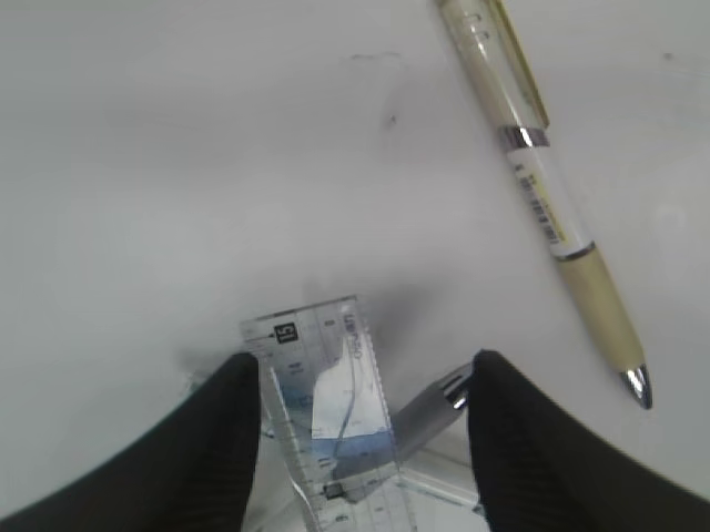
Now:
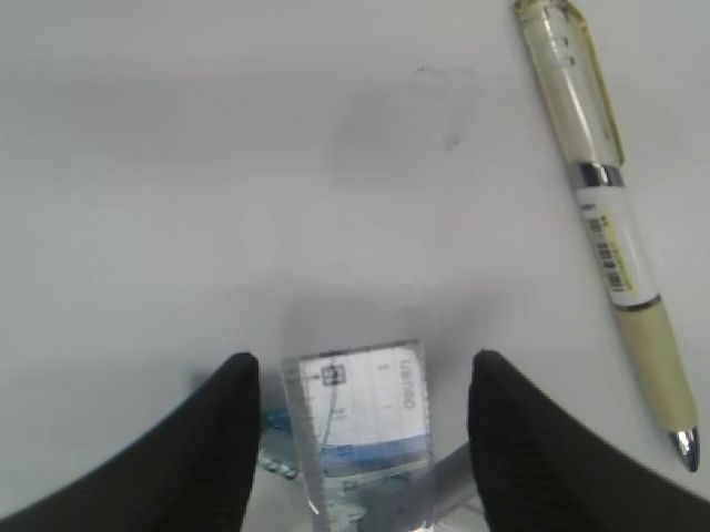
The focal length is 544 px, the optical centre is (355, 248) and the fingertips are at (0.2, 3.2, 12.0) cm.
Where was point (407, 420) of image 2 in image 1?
[357, 369]
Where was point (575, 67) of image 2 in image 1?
[490, 40]
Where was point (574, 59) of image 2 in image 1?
[488, 33]
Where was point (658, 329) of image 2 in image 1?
[596, 275]
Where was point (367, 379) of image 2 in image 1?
[317, 334]
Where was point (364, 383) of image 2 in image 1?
[314, 338]
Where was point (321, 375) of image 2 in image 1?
[275, 333]
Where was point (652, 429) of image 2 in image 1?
[607, 372]
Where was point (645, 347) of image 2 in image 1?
[587, 293]
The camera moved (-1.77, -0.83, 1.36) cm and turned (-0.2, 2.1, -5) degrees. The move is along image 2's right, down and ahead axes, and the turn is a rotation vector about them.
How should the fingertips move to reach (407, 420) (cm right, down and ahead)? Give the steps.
Same point in image 1: (357, 369)
Lens distortion: small
Without the rotation = (357, 369) rotated by (0.2, -2.1, 5) degrees = (327, 366)
Shift in x = 327 − 407 = -80 px
Pixels from centre = 327 − 355 = -28 px
Depth = (focal length × move right − pixels from centre × move ahead) ÷ shift = (544 × (-1.77) − (-28) × 1.36) ÷ (-80) = (-962.88 − (-38.08)) ÷ (-80) = -924.8 ÷ (-80) = 11.6 cm
Right of the camera = (x − centre x) × depth ÷ focal length = (407 − 355) × 11.6 ÷ 544 = 1.1 cm
Down from the camera = (y − centre y) × depth ÷ focal length = (420 − 248) × 11.6 ÷ 544 = 3.7 cm
From the fingertips = (right, down, depth) − fingertips = (1.1, 3.7, 11.6) − (0.2, 3.2, 12.0) = (0.9, 0.5, -0.4) cm
Between the fingers? yes
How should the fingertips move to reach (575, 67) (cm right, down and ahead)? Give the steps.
Same point in image 1: (490, 40)
Lens distortion: small
Without the rotation = (490, 40) rotated by (0.2, -2.1, 5) degrees = (487, 51)
Shift in x = 487 − 575 = -88 px
Pixels from centre = 487 − 355 = 132 px
Depth = (focal length × move right − pixels from centre × move ahead) ÷ shift = (544 × (-1.77) − 132 × 1.36) ÷ (-88) = (-962.88 − 179.52) ÷ (-88) = -1142.4 ÷ (-88) = 13.0 cm
Right of the camera = (x − centre x) × depth ÷ focal length = (575 − 355) × 13.0 ÷ 544 = 5.3 cm
Down from the camera = (y − centre y) × depth ÷ focal length = (67 − 248) × 13.0 ÷ 544 = -4.3 cm
From the fingertips = (right, down, depth) − fingertips = (5.3, -4.3, 13.0) − (0.2, 3.2, 12.0) = (5.1, -7.5, 1.0) cm
Between the fingers? no
